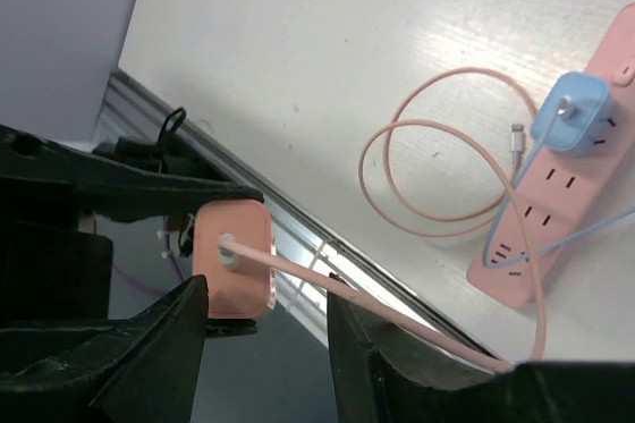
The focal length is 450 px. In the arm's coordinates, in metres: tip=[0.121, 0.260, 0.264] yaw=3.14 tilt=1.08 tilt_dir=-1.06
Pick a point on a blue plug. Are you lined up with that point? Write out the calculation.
Blue plug: pixel (576, 113)
Where the gripper would land if lowered vertically: (268, 285)
Error right in the image ≈ 0.057 m
Error up in the image ≈ 0.084 m
Image right, in the arm's axes = (cos(yaw), sin(yaw)) = (cos(3.14), sin(3.14)) = (-1.000, 0.002)
Image up, in the arm's axes = (-sin(yaw), cos(yaw)) = (-0.002, -1.000)
Move = error right × image right + error up × image up = 0.057 × (-1.000, 0.002) + 0.084 × (-0.002, -1.000) = (-0.057, -0.084) m
Goal = tip + move = (0.121, 0.260) + (-0.057, -0.084) = (0.064, 0.176) m
Distance to move = √((-0.057)² + (-0.084)²) = 0.102 m
Lined up (within 0.02 m)? 0.102 ≥ 0.02, so no
